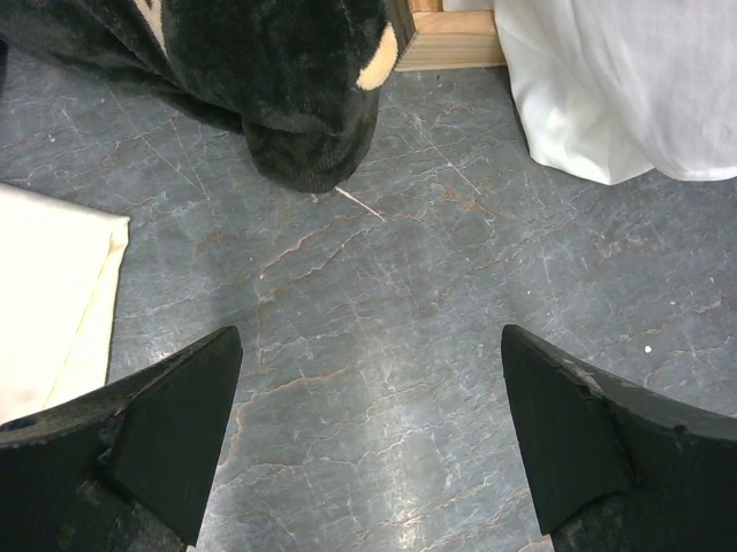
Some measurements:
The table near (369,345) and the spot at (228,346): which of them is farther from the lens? the table near (369,345)
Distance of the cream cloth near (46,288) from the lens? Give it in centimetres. 27.3 centimetres
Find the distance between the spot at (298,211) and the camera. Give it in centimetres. 33.0 centimetres
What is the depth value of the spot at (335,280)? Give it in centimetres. 33.2 centimetres
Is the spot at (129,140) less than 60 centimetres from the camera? yep
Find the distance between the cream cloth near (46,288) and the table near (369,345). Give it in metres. 0.211 metres
